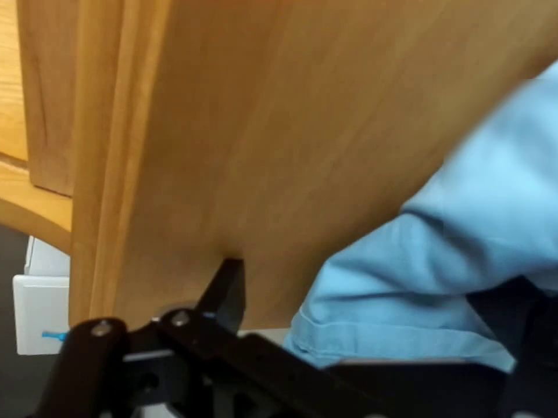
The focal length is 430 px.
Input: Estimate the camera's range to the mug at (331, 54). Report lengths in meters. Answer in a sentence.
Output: I can't spot any mug.
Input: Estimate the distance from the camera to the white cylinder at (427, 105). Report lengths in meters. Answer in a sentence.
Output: I don't see any white cylinder in this image.
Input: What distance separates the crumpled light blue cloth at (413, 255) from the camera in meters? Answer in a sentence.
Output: In camera coordinates, the crumpled light blue cloth at (413, 255) has a depth of 0.127 m.
